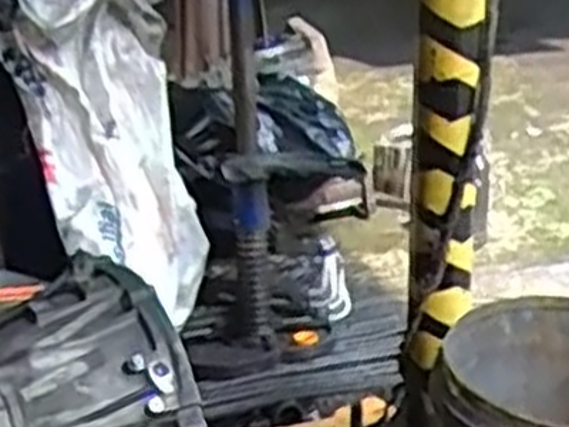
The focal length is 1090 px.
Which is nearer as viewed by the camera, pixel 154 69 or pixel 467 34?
pixel 467 34

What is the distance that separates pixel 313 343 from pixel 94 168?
0.481m

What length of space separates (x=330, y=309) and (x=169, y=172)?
366 mm

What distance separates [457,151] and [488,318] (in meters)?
0.224

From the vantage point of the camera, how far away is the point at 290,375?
1782 mm

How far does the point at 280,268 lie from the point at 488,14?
0.759 m

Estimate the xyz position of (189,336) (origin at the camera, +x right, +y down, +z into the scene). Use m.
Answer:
(-0.161, 0.211, 1.879)

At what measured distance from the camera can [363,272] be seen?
2.228 metres

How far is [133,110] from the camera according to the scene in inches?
69.18

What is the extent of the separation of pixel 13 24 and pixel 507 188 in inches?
54.97

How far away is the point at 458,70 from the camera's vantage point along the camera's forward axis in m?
1.323

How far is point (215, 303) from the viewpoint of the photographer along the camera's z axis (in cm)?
191.1

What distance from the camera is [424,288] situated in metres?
1.429

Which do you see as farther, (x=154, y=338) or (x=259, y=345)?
(x=259, y=345)

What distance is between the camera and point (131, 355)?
1.255 metres

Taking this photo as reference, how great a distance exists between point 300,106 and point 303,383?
497mm

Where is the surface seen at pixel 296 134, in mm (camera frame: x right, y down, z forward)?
(22, -135, 1895)

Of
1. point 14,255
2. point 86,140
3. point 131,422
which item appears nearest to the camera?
point 131,422

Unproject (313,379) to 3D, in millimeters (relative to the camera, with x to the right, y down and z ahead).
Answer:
(47, 272, 1782)

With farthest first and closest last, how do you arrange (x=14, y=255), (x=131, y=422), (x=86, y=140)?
1. (x=14, y=255)
2. (x=86, y=140)
3. (x=131, y=422)

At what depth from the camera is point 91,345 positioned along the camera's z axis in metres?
1.256

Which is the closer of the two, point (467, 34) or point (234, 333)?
point (467, 34)

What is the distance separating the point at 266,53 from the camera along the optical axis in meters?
2.541
